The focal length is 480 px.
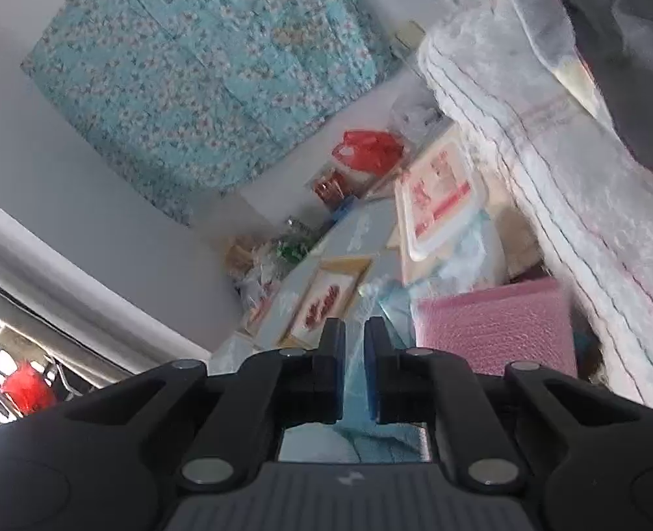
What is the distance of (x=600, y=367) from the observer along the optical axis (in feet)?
0.722

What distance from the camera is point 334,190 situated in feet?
6.740

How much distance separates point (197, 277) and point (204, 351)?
0.361m

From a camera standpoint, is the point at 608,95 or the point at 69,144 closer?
the point at 608,95

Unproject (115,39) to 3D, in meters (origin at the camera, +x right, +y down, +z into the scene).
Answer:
(-0.908, -0.938, 1.778)

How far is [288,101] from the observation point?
1875mm

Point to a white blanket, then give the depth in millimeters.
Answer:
[637, 261], 190 millimeters

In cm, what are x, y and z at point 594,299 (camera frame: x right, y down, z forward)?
(13.1, 1.9, 21.4)

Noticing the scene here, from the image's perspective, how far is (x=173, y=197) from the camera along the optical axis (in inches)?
85.87

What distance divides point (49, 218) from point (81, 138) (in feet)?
1.742

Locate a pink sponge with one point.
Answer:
[494, 336]

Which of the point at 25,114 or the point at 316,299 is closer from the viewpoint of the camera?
the point at 316,299

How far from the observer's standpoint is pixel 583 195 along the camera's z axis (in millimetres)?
229

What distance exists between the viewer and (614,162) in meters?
0.221

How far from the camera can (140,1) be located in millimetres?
1686

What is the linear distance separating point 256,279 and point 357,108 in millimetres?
826

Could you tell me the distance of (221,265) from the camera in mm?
2240

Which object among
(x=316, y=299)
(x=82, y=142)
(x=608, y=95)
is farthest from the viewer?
(x=82, y=142)

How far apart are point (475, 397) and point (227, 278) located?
2.192 m
